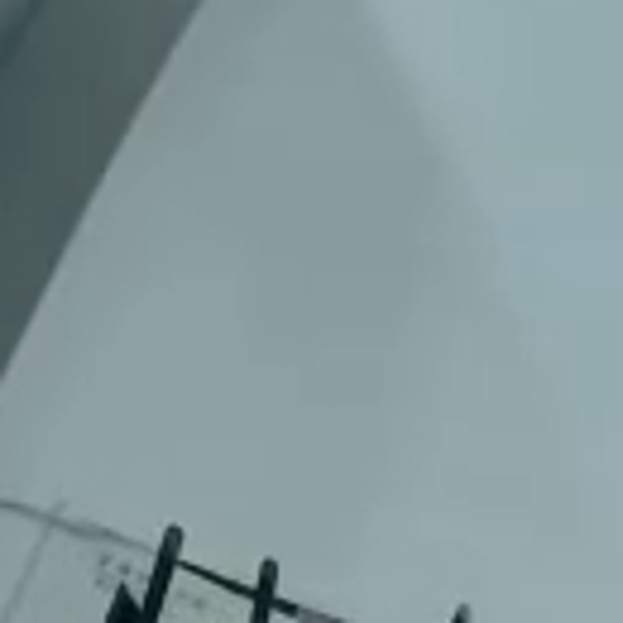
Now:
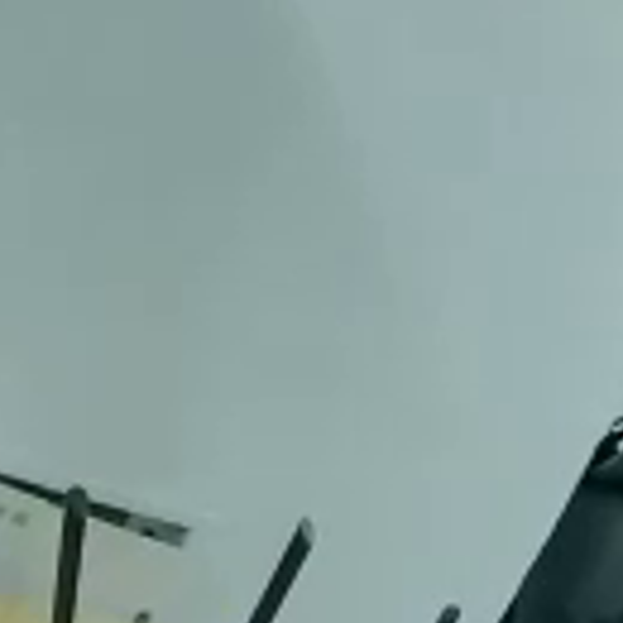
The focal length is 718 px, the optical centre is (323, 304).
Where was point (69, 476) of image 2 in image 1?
[260, 560]
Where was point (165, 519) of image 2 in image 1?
[330, 615]
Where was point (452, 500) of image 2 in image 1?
[610, 610]
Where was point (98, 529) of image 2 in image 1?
[277, 618]
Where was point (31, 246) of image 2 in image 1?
[225, 361]
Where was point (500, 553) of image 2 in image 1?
out of view
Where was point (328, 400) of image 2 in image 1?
[489, 507]
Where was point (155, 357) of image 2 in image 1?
[331, 462]
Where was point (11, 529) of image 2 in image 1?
[191, 612]
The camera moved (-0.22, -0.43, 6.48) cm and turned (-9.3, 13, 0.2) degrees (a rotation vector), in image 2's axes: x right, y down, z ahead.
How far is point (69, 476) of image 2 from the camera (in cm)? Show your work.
In image 1: (260, 560)
Lens distortion: too large to triangulate
Depth ≈ 59.9 cm
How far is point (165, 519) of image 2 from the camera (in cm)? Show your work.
In image 1: (330, 615)
Lens distortion: too large to triangulate
Depth ≈ 64.5 cm
